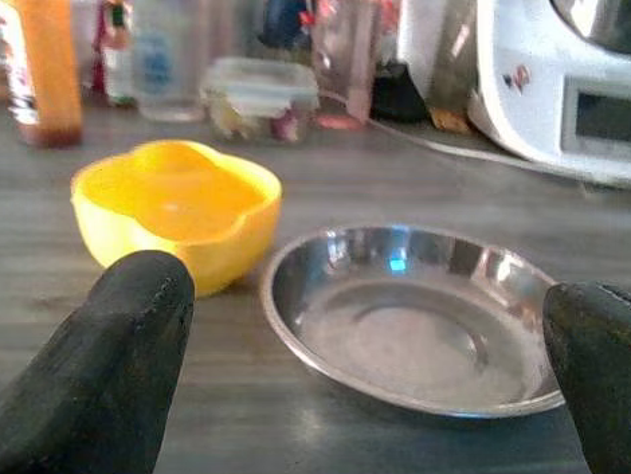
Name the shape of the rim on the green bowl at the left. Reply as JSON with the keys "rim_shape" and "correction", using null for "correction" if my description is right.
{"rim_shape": "wavy, with rounded lobes", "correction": "The bowl at the left is yellow, not green."}
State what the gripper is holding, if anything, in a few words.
Nothing; its fingers are open
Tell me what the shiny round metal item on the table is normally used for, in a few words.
Holding or serving food
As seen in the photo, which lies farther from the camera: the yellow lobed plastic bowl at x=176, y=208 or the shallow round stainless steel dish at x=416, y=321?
The yellow lobed plastic bowl.
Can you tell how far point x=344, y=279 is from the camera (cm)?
Roughly 29.0 cm.
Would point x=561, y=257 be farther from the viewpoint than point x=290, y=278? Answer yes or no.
Yes.
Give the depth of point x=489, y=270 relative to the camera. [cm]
Roughly 30.1 cm.
